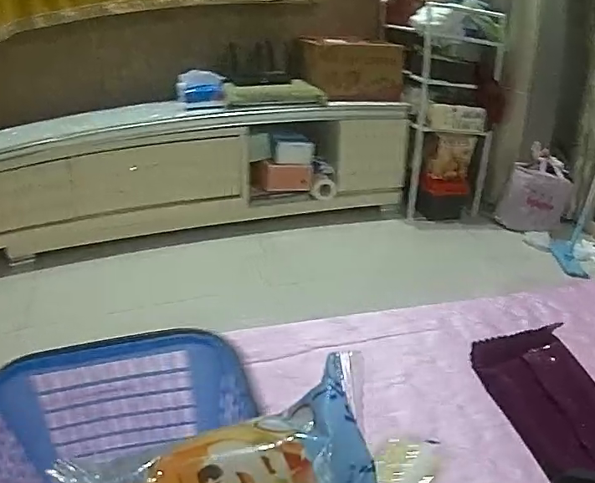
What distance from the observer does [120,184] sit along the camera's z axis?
152.8cm

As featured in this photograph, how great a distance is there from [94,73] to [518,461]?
1766 millimetres

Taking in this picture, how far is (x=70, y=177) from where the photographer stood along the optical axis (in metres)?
1.460

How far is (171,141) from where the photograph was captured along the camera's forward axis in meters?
1.529

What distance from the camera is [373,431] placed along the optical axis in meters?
0.425

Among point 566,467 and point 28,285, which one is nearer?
point 566,467

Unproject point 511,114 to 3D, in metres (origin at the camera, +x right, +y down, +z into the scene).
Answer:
(0.814, -0.521, 1.811)

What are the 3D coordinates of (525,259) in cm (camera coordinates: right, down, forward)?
(80.6, 3.0, 169.9)

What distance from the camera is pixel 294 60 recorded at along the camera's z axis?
1.844 m

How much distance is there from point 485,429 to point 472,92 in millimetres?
1548

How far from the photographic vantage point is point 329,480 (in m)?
0.093

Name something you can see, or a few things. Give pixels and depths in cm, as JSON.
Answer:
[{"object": "blue plastic basket", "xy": [114, 386], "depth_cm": 33.4}]

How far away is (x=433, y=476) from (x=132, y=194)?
54.28 inches

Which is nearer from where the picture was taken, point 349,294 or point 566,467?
point 566,467

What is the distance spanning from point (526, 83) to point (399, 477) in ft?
5.820

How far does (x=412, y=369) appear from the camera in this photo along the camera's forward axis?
50.2 centimetres

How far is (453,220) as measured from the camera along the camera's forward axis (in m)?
1.919

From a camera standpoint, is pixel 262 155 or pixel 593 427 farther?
pixel 262 155
